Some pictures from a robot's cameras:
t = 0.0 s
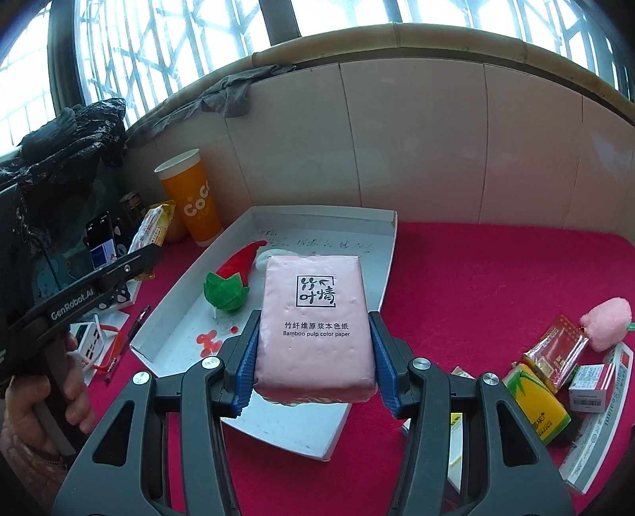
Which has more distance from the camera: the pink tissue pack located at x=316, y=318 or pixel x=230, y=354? The pink tissue pack located at x=316, y=318
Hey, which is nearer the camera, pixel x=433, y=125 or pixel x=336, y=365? Pixel x=336, y=365
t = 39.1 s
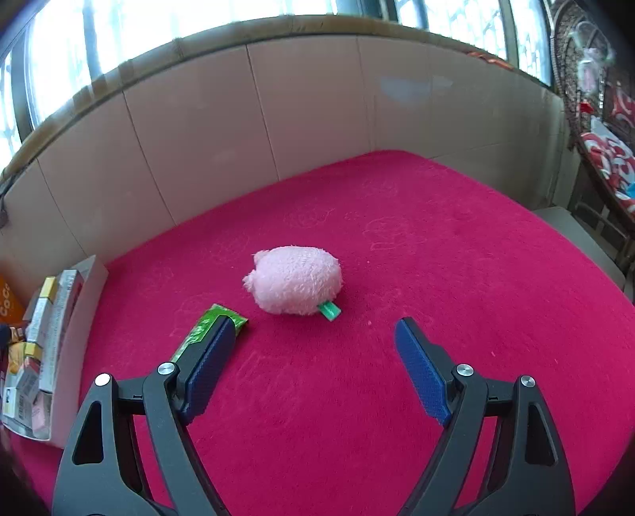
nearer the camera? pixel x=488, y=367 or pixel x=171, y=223 Pixel x=488, y=367
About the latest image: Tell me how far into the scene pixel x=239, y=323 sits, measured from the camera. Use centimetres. 19.6 cm
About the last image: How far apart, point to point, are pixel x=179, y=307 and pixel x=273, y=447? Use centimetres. 17.4 cm
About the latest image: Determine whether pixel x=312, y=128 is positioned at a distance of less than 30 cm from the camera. Nope
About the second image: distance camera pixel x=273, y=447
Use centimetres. 12.6 cm
